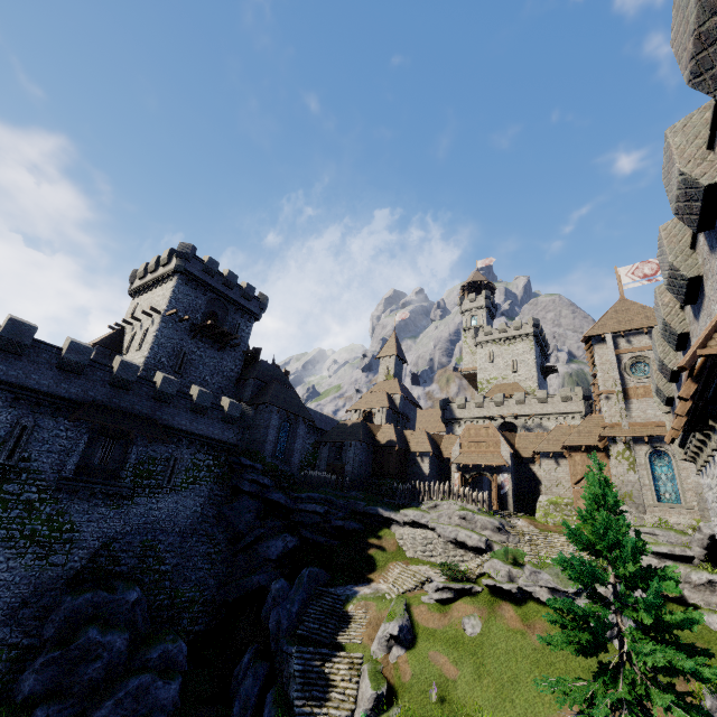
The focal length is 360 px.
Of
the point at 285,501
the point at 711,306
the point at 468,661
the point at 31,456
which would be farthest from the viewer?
the point at 285,501

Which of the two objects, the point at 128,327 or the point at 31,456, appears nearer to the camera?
the point at 31,456

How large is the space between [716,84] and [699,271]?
488cm

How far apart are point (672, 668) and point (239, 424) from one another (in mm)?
29492

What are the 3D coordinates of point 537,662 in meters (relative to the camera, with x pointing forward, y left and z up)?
(18.06, -9.00, -15.32)

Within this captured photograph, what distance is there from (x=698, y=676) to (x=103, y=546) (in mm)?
28788

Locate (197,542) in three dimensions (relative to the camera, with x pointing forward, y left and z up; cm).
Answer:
(2755, 1235, -1416)

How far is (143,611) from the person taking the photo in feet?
74.6

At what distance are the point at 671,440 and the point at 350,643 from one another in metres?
20.9

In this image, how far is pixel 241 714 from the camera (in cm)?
2016

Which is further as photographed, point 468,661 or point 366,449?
point 366,449

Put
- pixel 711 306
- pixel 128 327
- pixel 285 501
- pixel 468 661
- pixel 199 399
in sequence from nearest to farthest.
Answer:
pixel 711 306 → pixel 468 661 → pixel 199 399 → pixel 285 501 → pixel 128 327

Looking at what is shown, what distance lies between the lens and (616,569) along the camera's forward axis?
11.9 m

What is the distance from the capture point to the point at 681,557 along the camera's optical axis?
861 inches

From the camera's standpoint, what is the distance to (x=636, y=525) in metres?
24.5

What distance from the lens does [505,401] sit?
5478 centimetres

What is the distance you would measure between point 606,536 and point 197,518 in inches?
1071

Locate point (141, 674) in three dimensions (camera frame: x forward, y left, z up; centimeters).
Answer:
(1928, 1166, -1702)

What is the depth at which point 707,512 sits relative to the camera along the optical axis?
23703 mm

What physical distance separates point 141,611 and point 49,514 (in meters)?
8.25

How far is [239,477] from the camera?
102 ft

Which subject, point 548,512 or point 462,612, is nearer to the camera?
point 462,612

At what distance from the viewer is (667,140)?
733 centimetres
